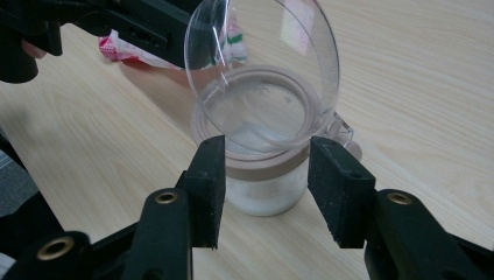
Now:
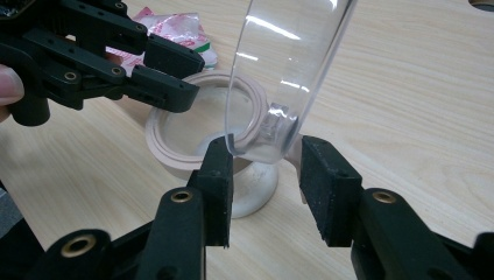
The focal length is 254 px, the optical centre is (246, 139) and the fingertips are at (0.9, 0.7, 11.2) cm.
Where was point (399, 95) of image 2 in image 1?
[432, 105]
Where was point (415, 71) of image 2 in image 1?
[449, 82]
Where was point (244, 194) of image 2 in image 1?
[273, 194]
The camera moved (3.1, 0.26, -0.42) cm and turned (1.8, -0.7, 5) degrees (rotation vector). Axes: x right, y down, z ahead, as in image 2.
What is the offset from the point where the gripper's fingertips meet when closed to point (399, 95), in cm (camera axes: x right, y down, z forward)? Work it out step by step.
Same point in image 1: (432, 105)
Lens distortion: small
With the camera's turn undone = (432, 105) rotated by (-1.8, 0.7, -5) degrees = (433, 97)
Disparity in x = 433 - 399 = 34 px
Pixels from centre = 433 - 246 = 187 px
Depth = (focal length · move right - pixels from centre · move ahead) / disparity = (254 · 3.1 - 187 · (-0.42)) / 34 = (787.4 - (-78.54)) / 34 = 865.94 / 34 = 25.5 cm
Right of the camera = (x - centre x) · depth / focal length = (399 - 246) · 25.5 / 254 = 15.4 cm
Down from the camera = (y - centre y) · depth / focal length = (95 - 139) · 25.5 / 254 = -4.4 cm
Offset = (right, down, depth) - fingertips = (15.4, -4.4, 25.5) - (0.9, 0.7, 11.2) = (14.5, -5.1, 14.3) cm
If I closed now, would that point be between the fingertips? no
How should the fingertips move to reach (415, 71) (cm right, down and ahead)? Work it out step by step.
Same point in image 1: (449, 82)
Lens distortion: small
With the camera's turn undone = (449, 82) rotated by (-1.8, 0.7, -5) degrees = (447, 72)
Disparity in x = 447 - 415 = 32 px
Pixels from centre = 447 - 246 = 201 px
Depth = (focal length · move right - pixels from centre · move ahead) / disparity = (254 · 3.1 - 201 · (-0.42)) / 32 = (787.4 - (-84.42)) / 32 = 871.82 / 32 = 27.2 cm
Right of the camera ≈ 18.3 cm
Down from the camera ≈ -7.3 cm
Offset = (right, down, depth) - fingertips = (18.3, -7.3, 27.2) - (0.9, 0.7, 11.2) = (17.4, -8.0, 16.0) cm
If I closed now, would that point be between the fingertips? no
